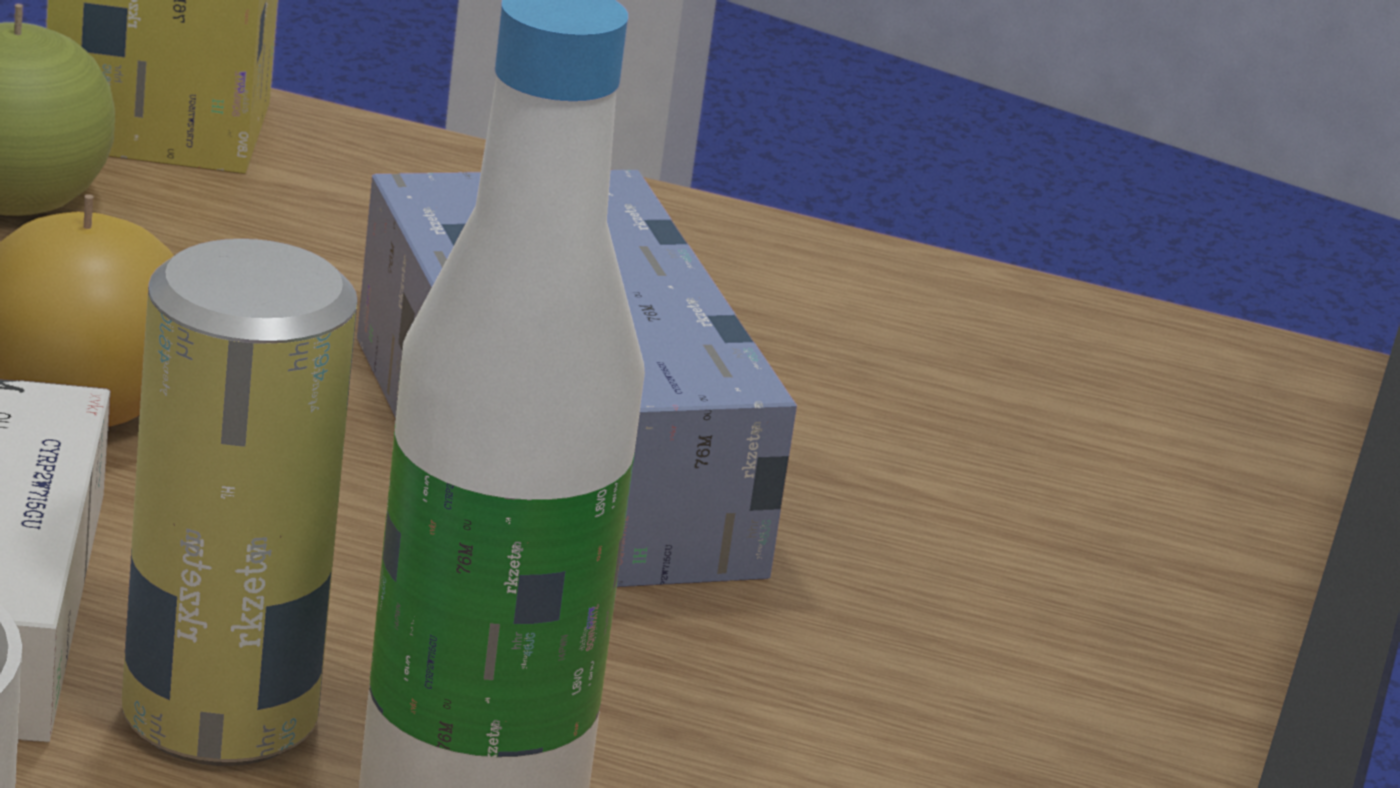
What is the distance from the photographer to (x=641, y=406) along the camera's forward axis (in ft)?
3.559

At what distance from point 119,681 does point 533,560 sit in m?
0.165

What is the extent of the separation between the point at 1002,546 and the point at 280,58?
267.2cm

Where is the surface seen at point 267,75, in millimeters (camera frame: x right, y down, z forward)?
(-156, -115, 1365)

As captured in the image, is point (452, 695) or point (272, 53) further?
point (272, 53)

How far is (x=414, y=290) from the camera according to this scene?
45.56 inches

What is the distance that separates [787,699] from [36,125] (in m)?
0.347

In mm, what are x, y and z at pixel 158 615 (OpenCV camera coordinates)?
(-141, 58, 983)

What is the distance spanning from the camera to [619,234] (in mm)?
1185

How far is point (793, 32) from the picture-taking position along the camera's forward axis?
3990mm

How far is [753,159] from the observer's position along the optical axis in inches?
145.02

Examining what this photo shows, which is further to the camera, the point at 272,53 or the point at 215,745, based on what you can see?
the point at 272,53

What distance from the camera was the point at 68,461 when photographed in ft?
3.484

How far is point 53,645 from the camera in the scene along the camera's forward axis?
3.241ft

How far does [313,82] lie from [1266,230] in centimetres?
94.6

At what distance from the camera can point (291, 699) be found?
3.277 feet

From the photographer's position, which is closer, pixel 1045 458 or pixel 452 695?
pixel 452 695
